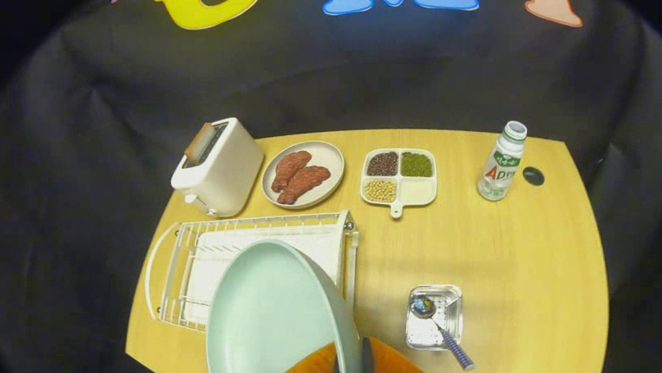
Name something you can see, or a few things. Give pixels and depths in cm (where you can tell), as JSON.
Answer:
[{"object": "small metal basket", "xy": [435, 316], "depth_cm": 34.5}, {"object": "white dish rack", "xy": [180, 261]}, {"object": "pale green plate", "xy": [270, 318], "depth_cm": 19.6}, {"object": "wooden table", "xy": [523, 261], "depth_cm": 37.1}]

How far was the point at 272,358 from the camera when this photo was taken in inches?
6.92

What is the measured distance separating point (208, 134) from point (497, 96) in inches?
28.65

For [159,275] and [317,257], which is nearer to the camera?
[317,257]

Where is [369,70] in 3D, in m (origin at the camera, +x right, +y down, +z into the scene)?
(0.085, -0.339, 0.616)

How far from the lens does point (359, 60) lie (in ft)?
1.93

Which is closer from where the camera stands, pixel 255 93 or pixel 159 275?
pixel 159 275

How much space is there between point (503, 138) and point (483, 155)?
8.28 inches

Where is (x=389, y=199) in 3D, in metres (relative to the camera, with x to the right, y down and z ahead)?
(0.115, 0.028, 0.517)

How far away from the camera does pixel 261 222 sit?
579mm

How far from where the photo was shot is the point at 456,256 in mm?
417

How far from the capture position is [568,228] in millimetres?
378

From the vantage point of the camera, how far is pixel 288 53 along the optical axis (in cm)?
58.8

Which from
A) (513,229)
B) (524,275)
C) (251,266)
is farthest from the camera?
(513,229)

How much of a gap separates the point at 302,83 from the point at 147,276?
0.70 metres

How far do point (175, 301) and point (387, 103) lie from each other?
0.78 m

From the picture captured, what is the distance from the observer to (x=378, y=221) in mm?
506

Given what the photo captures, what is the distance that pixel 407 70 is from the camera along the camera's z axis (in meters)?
0.59
